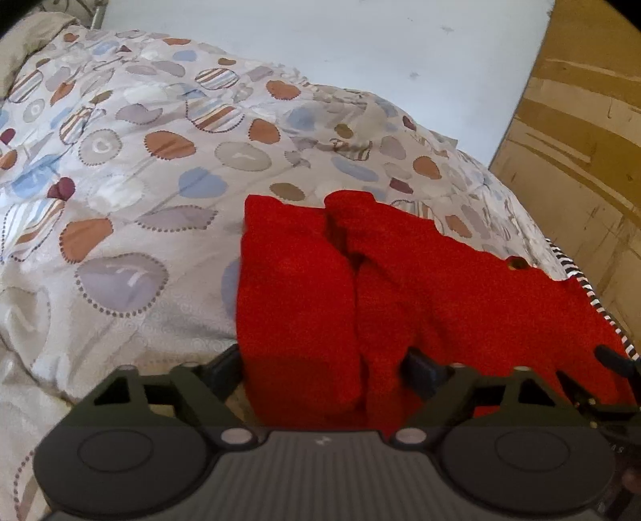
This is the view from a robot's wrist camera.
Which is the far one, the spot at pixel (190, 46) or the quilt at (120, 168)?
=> spot at pixel (190, 46)
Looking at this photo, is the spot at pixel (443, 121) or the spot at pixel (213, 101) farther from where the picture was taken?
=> spot at pixel (443, 121)
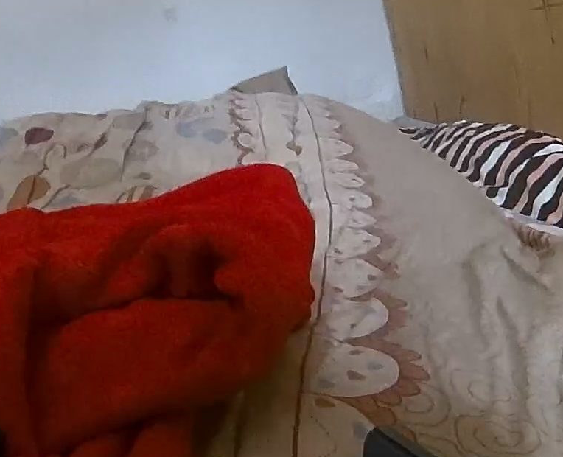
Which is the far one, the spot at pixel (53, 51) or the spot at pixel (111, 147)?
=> spot at pixel (53, 51)
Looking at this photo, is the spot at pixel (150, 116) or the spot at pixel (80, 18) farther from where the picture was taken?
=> spot at pixel (80, 18)
